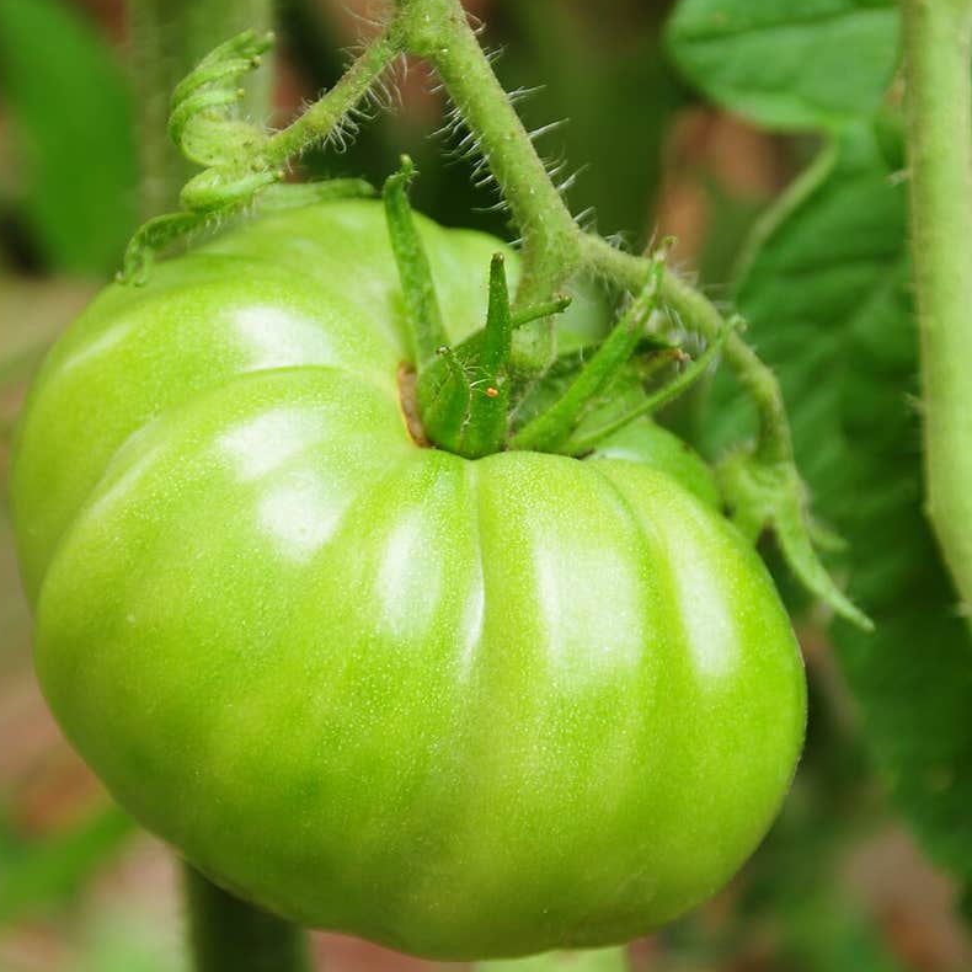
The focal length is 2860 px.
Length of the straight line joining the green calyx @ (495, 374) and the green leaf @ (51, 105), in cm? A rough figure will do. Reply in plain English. Between the green calyx @ (495, 374) and the green leaf @ (51, 105), the distance is 23cm.
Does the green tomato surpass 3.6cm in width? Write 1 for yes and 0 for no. 1
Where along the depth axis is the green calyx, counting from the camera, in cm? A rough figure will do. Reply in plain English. The green calyx is at a depth of 26cm.
